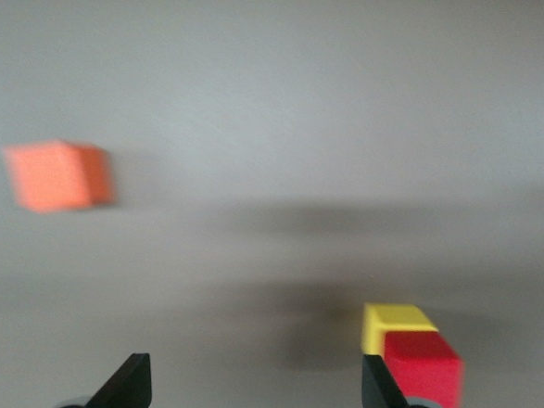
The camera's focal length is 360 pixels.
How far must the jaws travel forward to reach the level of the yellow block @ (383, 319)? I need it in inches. Around 6.1 inches to go.
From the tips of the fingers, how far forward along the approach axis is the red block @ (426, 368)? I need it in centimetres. About 9.2 centimetres, forward only.
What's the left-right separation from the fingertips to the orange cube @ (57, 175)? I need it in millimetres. It comes to 172 millimetres to the left.
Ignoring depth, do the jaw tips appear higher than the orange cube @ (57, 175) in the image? No.
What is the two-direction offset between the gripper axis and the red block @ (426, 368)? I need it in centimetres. The in-plane displacement from the gripper axis to the red block @ (426, 368) amounts to 11.7 centimetres to the right and 4.9 centimetres down.
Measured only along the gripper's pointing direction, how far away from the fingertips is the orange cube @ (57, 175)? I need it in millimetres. Close to 137 millimetres.
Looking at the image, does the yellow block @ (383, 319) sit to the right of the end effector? yes
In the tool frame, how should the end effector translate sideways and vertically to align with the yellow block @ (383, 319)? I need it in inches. Move 4.0 inches to the right and 1.4 inches down.
